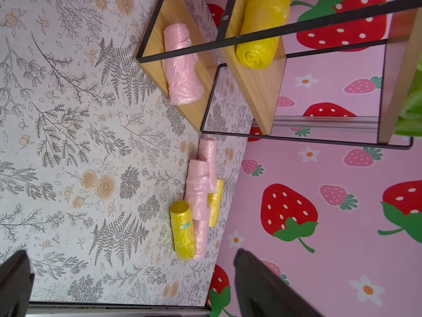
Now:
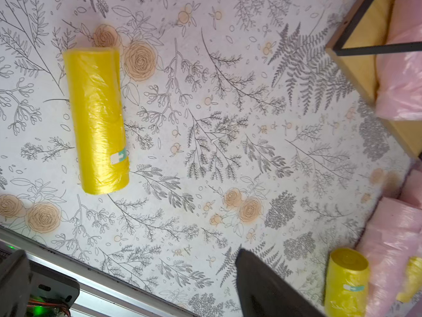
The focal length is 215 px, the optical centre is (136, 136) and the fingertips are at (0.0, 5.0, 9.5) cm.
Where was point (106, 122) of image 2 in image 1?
out of view
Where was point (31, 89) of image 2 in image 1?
out of view
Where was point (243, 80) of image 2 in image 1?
[78, 78]
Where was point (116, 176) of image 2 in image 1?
out of view
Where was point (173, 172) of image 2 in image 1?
[27, 164]
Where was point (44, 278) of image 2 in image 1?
out of view
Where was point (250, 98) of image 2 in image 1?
[86, 92]
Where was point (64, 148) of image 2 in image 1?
out of view
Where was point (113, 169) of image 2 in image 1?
out of view
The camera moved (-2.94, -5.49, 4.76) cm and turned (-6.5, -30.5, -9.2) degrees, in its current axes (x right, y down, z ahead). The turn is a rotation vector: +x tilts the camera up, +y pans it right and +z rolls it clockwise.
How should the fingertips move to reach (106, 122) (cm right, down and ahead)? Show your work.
Match in image 1: out of view, so can't triangulate
Estimated depth ≈ 19.5 cm
Right of the camera = (x - centre x) * depth / focal length = (106 - 136) * 19.5 / 215 = -2.7 cm
Down from the camera = (y - centre y) * depth / focal length = (122 - 136) * 19.5 / 215 = -1.3 cm
From the fingertips = (right, down, depth) - fingertips = (-2.7, -1.3, 19.5) - (0.0, 5.0, 9.5) = (-2.7, -6.3, 10.0) cm
Between the fingers? no
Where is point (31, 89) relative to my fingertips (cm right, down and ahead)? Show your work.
Match in image 1: out of view, so can't triangulate
Estimated depth ≈ 21.7 cm
Right of the camera ≈ -10.6 cm
Down from the camera ≈ -4.5 cm
From the fingertips = (right, down, depth) - fingertips = (-10.6, -4.5, 21.7) - (0.0, 5.0, 9.5) = (-10.6, -9.5, 12.2) cm
Between the fingers? no
